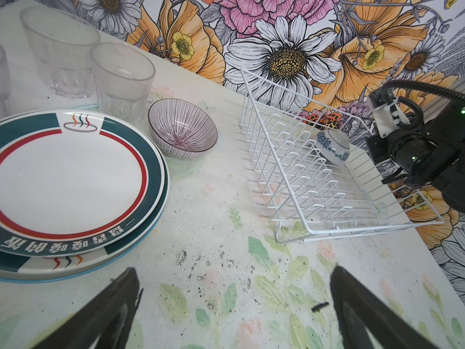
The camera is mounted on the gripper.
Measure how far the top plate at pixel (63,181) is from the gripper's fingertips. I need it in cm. roughly 23.4 centimeters
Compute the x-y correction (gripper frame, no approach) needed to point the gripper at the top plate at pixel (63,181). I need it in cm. left 19.1 centimeters, down 2.4 centimeters
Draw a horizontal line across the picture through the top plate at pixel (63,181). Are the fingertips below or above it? below
